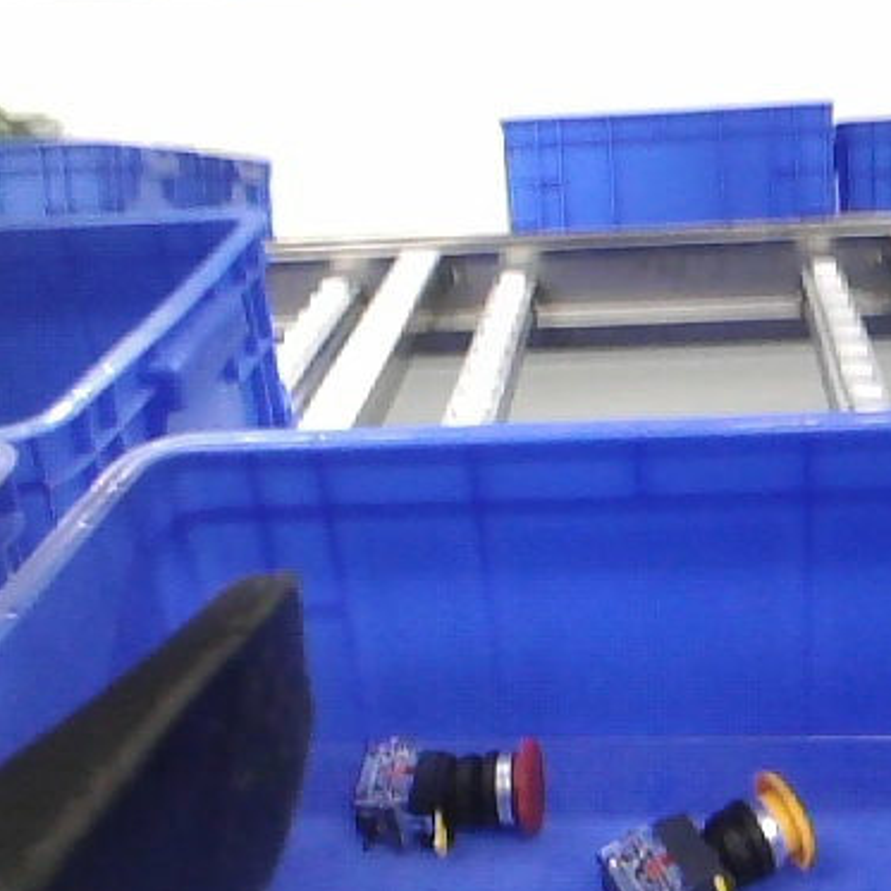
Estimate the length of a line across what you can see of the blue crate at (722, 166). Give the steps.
True span ≈ 41.4 cm
Edges: (509, 177), (831, 160)
Apparent span = sqrt((831 - 509)^2 + (177 - 160)^2) = 322 px
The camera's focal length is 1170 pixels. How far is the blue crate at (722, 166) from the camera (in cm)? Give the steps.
Depth = focal length * true span / apparent span = 1170 * 41.4 / 322 = 150.4 cm
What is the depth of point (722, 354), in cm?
110.9
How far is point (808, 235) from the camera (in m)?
1.156
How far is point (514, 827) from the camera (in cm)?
50.5
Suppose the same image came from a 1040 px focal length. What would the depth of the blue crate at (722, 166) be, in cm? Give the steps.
Depth = focal length * true span / apparent span = 1040 * 41.4 / 322 = 133.7 cm
